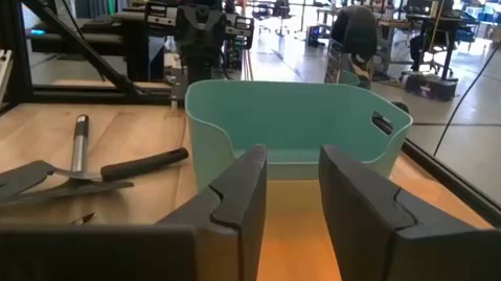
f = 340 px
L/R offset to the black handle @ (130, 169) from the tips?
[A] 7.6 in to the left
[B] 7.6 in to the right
A
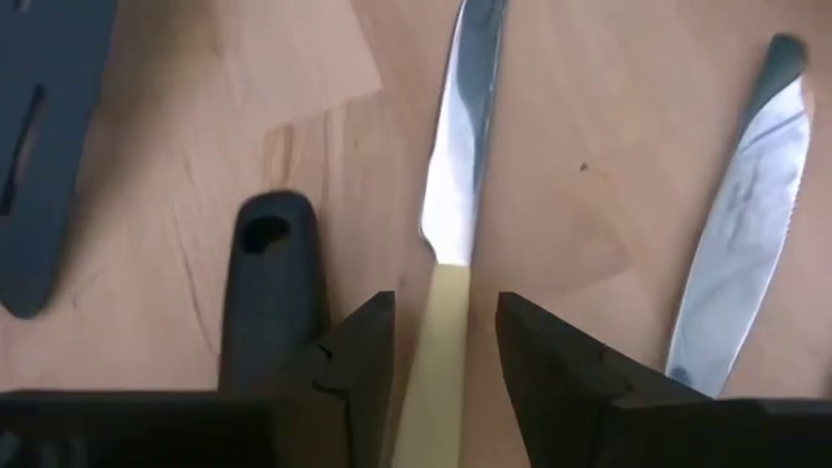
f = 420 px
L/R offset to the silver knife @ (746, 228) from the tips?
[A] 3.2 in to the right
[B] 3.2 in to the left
A
